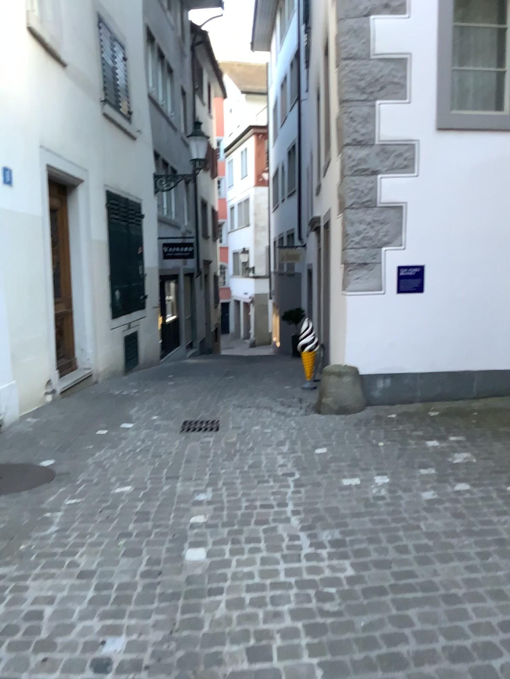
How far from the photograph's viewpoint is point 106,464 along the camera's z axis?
4.27 m

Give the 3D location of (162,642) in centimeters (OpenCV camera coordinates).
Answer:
(-34, 114, 207)

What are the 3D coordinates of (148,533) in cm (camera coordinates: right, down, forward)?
(-56, 108, 304)

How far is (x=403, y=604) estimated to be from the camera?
7.34ft

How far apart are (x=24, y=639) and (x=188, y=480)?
1.82 meters

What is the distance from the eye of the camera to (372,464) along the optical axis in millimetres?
3988

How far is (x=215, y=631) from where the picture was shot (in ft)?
6.98

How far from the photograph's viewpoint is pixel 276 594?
2369mm

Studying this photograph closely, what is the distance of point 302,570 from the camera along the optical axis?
256 cm

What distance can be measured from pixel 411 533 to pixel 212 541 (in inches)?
39.8

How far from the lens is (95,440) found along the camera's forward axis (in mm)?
4922

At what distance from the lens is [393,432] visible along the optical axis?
4.85 m

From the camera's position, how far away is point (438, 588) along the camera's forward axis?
7.64ft

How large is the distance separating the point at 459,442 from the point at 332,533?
1930 mm

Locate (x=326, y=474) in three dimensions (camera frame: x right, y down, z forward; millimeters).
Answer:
(492, 966, 3822)
